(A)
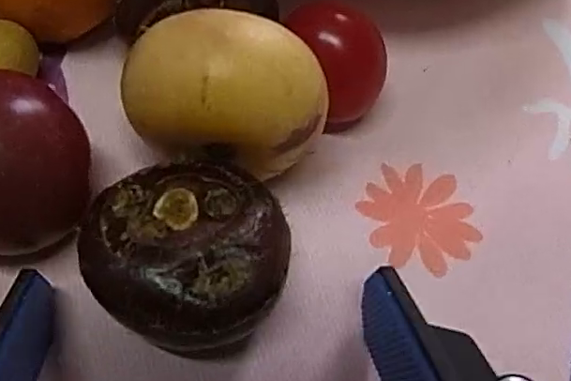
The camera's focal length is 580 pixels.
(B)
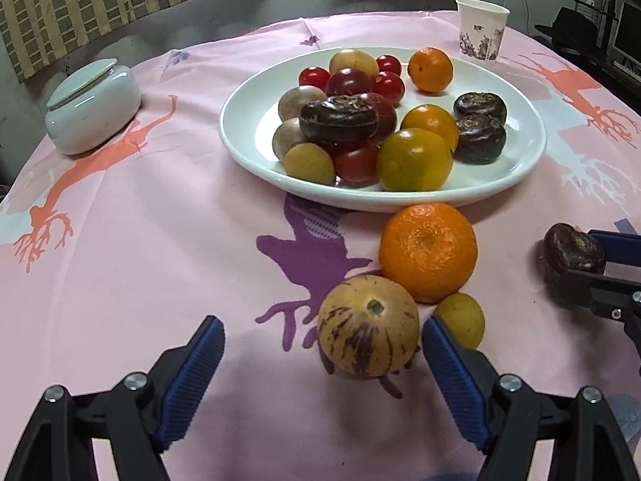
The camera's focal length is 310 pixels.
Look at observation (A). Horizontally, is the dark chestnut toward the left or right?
Left
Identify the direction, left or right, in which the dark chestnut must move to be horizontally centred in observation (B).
Left
